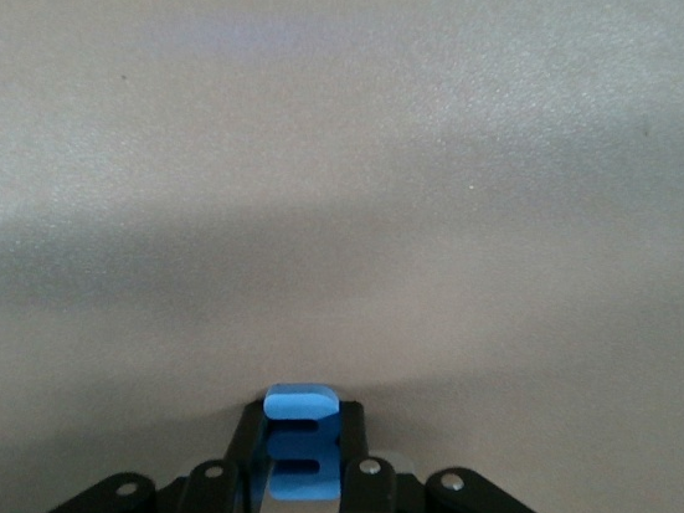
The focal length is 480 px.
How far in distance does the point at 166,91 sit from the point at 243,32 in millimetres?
27

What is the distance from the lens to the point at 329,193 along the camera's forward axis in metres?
0.141

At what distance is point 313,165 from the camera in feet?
0.459

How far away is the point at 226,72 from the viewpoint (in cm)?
13.5

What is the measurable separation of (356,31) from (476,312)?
89 millimetres

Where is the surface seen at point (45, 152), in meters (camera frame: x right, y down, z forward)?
(-0.087, -0.031, 0.138)

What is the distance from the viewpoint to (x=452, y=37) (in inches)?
5.28

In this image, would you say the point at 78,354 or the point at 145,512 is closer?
the point at 145,512

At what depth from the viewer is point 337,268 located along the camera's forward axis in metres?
0.145

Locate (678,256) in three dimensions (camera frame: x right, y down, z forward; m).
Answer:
(0.102, 0.000, 0.145)

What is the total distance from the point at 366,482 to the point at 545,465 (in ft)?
0.253

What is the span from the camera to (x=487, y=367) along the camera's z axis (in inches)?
5.92

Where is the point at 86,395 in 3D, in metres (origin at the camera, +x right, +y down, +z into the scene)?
(-0.081, 0.044, 0.151)

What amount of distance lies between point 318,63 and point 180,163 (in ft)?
0.161

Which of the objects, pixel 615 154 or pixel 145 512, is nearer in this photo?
pixel 145 512

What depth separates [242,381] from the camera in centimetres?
15.1

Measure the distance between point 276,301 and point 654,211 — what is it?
0.382 feet

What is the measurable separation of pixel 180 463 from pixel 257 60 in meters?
0.128

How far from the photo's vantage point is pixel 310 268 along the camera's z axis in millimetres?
145

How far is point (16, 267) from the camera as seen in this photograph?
144 mm

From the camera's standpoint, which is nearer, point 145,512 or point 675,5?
point 145,512
